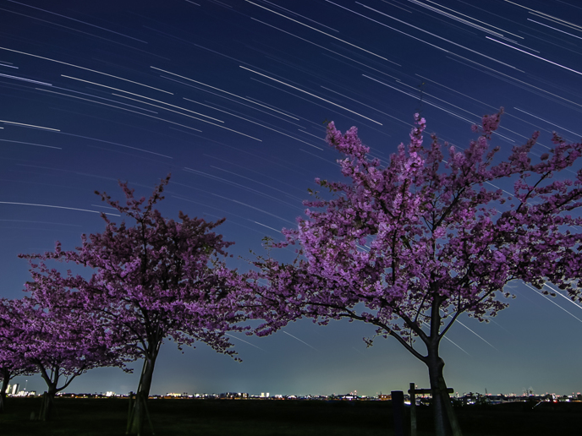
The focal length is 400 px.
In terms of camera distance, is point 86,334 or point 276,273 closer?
point 276,273

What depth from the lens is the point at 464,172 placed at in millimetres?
13412

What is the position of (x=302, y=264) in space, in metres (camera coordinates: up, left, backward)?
(-1.63, -0.39, -13.62)

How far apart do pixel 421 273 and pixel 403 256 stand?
0.79 meters

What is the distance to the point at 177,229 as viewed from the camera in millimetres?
23844

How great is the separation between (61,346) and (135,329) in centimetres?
736

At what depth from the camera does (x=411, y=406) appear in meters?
11.5

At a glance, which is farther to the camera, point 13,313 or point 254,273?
point 13,313

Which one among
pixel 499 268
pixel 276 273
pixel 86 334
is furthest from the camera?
pixel 86 334

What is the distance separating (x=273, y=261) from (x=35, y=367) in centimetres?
3387

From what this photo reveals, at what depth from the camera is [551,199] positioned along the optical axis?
11886 mm

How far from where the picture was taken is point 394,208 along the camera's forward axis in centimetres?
1230

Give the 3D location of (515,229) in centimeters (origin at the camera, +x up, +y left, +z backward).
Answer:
(-36, -669, -1202)

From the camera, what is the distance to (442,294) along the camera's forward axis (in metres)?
12.4

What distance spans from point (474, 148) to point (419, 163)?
2.14 m

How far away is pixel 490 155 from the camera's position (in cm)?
1364

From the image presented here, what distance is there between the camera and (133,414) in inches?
758

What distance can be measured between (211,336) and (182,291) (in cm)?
340

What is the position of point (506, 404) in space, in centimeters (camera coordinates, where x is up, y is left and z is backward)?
(-3314, -3809, -7080)

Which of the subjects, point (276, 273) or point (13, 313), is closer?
point (276, 273)

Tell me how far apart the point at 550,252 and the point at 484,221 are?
78.3 inches

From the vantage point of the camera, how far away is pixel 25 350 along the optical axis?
31433mm

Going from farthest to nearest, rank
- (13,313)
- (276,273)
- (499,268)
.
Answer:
(13,313) → (276,273) → (499,268)
